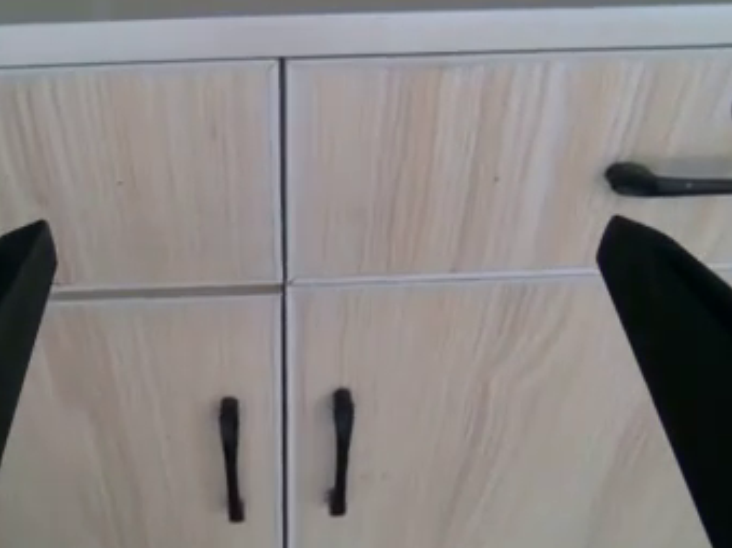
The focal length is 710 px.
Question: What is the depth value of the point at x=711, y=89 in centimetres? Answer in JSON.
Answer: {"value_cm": 37.5}

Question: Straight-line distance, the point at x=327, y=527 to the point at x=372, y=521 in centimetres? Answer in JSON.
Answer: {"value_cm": 4.0}

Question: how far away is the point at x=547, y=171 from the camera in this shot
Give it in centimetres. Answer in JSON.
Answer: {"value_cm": 39.4}

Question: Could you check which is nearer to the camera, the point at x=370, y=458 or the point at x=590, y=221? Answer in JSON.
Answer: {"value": "point at x=590, y=221"}

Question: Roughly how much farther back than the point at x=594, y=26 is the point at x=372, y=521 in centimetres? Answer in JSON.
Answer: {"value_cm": 29.0}

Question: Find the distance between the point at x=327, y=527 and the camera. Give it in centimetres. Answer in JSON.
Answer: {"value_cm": 62.1}

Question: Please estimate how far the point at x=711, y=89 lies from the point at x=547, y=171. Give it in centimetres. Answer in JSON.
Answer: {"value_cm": 8.6}

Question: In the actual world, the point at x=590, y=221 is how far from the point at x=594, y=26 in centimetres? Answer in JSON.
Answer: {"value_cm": 12.4}

